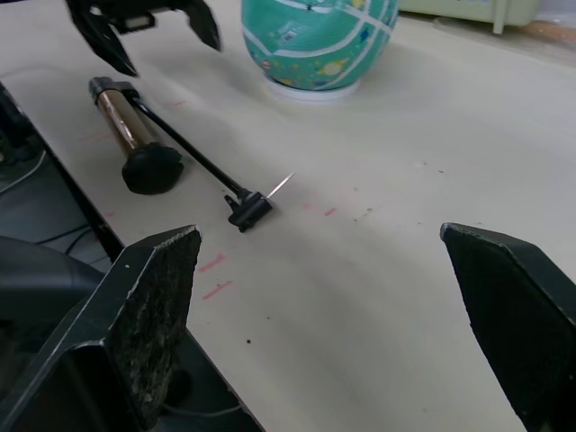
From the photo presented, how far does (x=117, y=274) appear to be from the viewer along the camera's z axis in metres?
0.067

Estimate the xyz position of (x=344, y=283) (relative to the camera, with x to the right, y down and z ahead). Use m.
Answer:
(0.036, 0.046, 0.235)

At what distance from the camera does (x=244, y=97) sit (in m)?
0.400

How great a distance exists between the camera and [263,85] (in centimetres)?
41.9

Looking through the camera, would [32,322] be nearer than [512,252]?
No

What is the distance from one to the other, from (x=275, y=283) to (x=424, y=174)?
166 mm

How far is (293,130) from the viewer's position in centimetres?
35.5

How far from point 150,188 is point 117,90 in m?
0.140

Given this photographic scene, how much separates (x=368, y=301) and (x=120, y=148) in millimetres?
269

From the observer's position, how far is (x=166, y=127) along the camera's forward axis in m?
0.338

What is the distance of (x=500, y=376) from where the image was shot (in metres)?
0.076

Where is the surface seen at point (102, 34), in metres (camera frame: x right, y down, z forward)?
(-0.160, -0.152, 0.296)

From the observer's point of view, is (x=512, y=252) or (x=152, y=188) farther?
(x=152, y=188)

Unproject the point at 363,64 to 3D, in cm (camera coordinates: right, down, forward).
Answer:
(7.2, -14.9, 35.0)

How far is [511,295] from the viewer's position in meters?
0.071

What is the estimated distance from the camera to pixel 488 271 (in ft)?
0.261

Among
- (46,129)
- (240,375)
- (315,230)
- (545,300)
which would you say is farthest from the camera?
(46,129)

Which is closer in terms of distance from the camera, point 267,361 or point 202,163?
point 267,361

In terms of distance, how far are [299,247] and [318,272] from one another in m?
0.024

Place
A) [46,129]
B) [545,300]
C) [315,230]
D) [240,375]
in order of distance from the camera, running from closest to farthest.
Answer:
[545,300], [240,375], [315,230], [46,129]

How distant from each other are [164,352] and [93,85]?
37.8cm

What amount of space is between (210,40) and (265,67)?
6.2 centimetres

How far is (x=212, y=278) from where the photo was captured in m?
0.240
